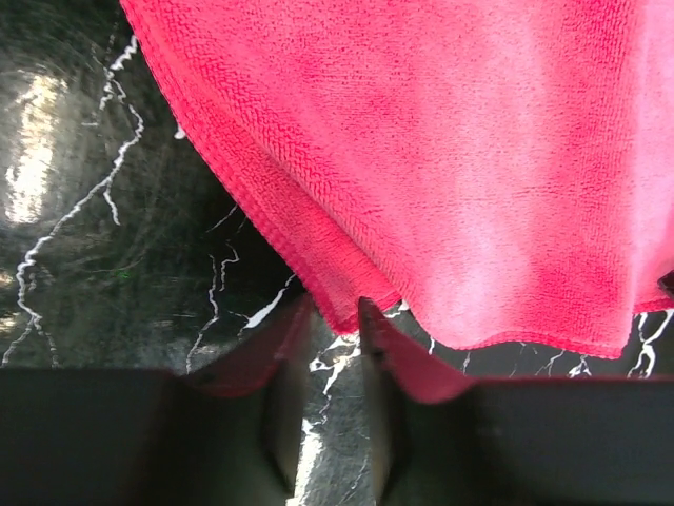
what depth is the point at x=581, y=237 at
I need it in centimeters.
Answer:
Looks like 17.2 cm.
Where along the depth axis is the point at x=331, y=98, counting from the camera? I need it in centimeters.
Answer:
About 12.8 cm.
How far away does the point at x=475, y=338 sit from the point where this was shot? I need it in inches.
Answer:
Close to 6.9 in.
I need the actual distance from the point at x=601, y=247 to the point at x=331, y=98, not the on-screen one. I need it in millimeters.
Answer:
That's roughly 130 mm.
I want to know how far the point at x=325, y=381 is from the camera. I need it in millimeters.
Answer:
Approximately 167 mm.
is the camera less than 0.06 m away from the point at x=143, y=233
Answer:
No
